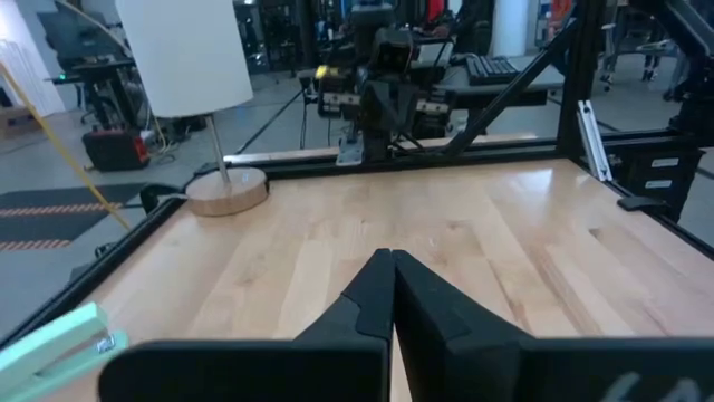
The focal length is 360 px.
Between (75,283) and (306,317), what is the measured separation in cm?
30.0

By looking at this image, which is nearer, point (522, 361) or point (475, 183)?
point (522, 361)

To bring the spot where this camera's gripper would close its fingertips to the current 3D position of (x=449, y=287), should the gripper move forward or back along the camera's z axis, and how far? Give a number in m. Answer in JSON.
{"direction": "back", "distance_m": 0.031}

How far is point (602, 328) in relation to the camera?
321mm

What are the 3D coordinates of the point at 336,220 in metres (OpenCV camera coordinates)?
(-0.036, 0.025, 0.551)

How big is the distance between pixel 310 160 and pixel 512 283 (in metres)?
0.487

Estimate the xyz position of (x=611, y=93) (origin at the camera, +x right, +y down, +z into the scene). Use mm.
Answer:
(2761, -1216, 3914)

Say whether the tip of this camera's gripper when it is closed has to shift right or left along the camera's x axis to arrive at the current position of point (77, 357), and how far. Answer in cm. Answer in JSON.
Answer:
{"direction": "left", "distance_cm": 27.4}

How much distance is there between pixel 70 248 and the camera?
7.568 ft

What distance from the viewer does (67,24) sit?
11.633ft

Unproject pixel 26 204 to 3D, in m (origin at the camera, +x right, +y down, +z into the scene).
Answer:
(-2.849, 0.005, 3.050)

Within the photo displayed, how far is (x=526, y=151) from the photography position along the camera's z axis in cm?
68.9

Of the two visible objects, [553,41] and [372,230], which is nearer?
[372,230]

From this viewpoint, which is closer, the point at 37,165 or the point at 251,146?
the point at 251,146

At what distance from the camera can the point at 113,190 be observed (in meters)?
3.140

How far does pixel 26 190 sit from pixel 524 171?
438.1 centimetres

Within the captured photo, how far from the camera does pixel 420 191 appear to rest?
2.008 ft

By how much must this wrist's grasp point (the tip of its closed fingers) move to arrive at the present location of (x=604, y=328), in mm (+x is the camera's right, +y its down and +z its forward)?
(209, 93, 211)

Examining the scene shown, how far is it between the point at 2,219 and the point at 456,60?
140.65 inches

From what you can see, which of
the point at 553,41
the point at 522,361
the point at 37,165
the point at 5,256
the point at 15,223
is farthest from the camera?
the point at 37,165

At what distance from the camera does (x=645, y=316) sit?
32.9 centimetres

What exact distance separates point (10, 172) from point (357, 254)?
5.161 m

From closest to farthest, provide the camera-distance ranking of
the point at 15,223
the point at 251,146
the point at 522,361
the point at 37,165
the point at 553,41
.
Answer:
1. the point at 522,361
2. the point at 553,41
3. the point at 15,223
4. the point at 251,146
5. the point at 37,165

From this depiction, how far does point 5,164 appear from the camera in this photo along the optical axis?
13.772ft

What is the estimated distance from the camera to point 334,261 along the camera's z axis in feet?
1.493

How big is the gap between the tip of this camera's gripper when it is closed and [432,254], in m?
0.352

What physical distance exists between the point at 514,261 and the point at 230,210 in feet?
1.442
